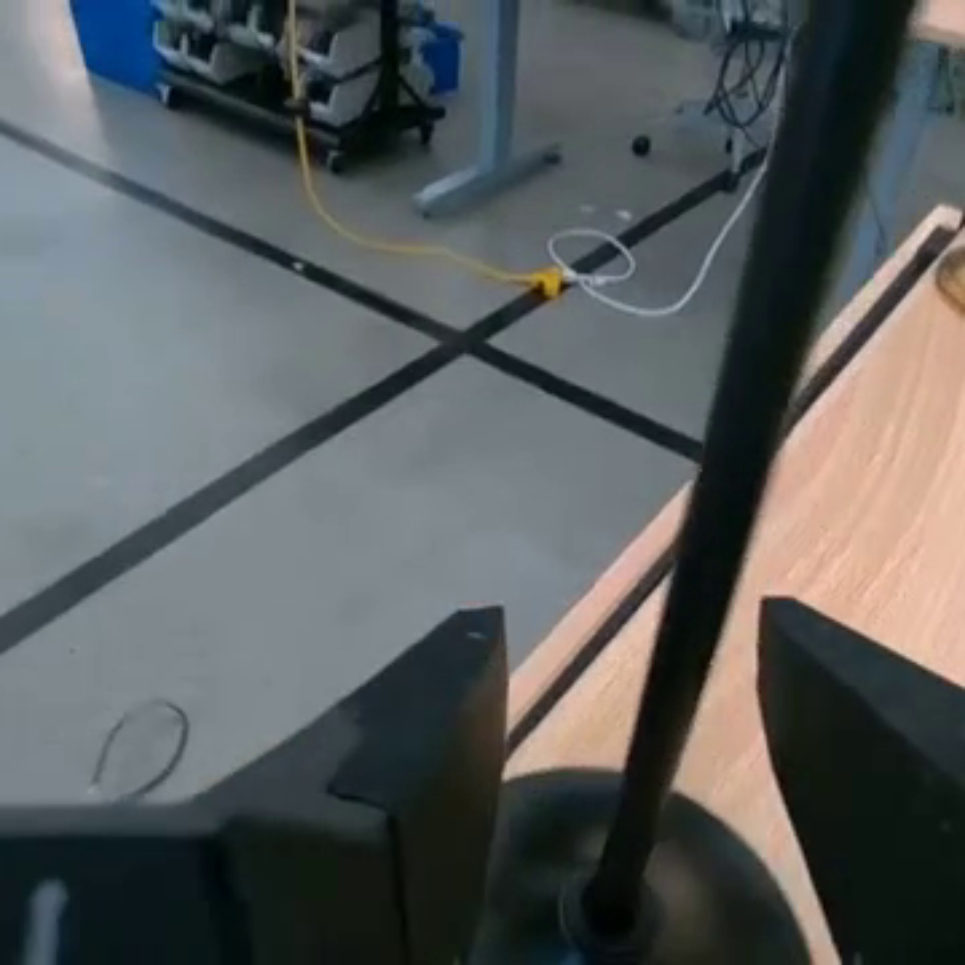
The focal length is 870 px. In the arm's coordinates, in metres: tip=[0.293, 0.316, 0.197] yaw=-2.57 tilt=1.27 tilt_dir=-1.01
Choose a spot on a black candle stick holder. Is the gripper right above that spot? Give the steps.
Black candle stick holder: at (770, 403)
Going straight down, the gripper lands at: (612, 825)
Offset right in the picture ≈ 0.002 m
Offset up in the picture ≈ -0.027 m, ignoring height (the point only appears above the landing spot because of the viewpoint)
Picture right, in the arm's axes = (cos(yaw), sin(yaw)) = (cos(-2.57), sin(-2.57)) = (-0.841, -0.541)
Picture up, in the arm's axes = (-sin(yaw), cos(yaw)) = (0.541, -0.841)
Move = offset right * picture right + offset up * picture up = 0.002 * (-0.841, -0.541) + (-0.027) * (0.541, -0.841) = (-0.016, 0.022) m
New position = tip + move = (0.293, 0.316) + (-0.016, 0.022) = (0.277, 0.338) m
Length of the move = sqrt((-0.016)^2 + 0.022^2) = 0.027 m
Lined up (within 0.02 m)? 0.027 >= 0.02, so no
